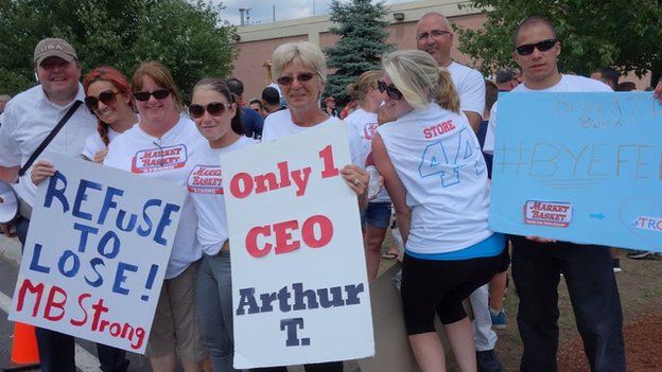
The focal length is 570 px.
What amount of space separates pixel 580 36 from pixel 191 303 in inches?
350

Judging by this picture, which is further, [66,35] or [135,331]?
[66,35]

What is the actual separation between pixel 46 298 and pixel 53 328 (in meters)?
0.16

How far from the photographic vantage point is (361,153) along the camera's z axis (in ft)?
9.21

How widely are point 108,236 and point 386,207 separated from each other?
7.01ft

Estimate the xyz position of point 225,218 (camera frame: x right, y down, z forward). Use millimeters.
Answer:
(-526, 164, 2818)

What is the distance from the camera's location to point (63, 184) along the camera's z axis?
9.45ft

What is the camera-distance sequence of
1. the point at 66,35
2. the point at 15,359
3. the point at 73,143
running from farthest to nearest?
1. the point at 66,35
2. the point at 15,359
3. the point at 73,143

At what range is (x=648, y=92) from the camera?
101 inches

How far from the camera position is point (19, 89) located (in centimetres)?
1781

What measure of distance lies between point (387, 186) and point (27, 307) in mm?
1957

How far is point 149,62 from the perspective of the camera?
297 centimetres

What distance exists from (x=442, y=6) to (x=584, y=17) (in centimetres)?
1886

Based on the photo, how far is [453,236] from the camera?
8.77 feet

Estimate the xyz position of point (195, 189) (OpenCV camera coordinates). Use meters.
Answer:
(-0.68, 0.02, 2.83)

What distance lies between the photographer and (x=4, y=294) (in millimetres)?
5809

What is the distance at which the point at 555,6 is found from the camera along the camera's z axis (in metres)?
10.1

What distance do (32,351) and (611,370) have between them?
150 inches

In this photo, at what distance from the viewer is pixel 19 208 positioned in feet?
11.2

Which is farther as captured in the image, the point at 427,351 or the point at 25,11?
the point at 25,11

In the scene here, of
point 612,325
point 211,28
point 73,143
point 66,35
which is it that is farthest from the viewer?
point 211,28

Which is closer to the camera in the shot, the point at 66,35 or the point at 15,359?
the point at 15,359

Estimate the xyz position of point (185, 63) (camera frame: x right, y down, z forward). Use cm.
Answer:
(-491, -415, 1906)
